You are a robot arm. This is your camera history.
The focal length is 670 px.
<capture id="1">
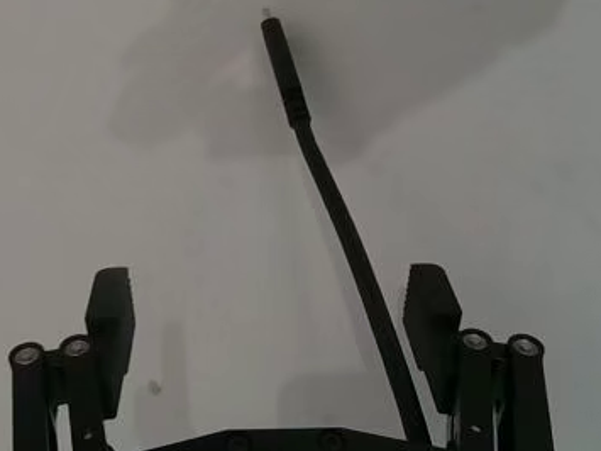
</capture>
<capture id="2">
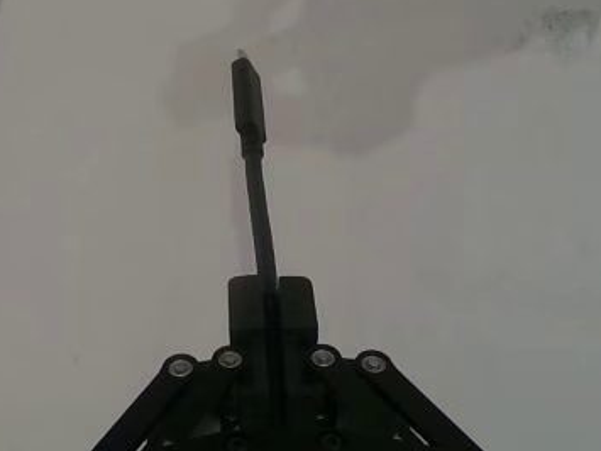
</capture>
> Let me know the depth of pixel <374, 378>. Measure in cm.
14.8 cm
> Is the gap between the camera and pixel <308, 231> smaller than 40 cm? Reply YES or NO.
YES
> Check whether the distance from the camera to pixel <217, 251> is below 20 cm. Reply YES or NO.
NO
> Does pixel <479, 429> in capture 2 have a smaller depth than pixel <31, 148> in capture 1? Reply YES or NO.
YES
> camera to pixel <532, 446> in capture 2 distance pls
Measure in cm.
19.0 cm
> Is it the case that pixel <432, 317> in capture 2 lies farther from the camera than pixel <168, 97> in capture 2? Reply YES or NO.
NO
